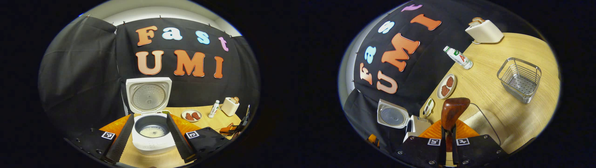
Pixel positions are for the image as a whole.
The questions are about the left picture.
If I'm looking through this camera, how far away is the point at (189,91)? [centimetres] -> It's 78.1 cm away.
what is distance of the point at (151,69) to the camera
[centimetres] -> The camera is 86.9 cm from the point at (151,69).
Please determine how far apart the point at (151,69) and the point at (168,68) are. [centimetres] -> Roughly 20.8 cm in a straight line.
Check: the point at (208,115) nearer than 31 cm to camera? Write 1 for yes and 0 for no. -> 0
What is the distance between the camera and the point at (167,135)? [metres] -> It's 0.259 m away.
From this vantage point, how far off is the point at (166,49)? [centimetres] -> Maybe 74.4 cm.
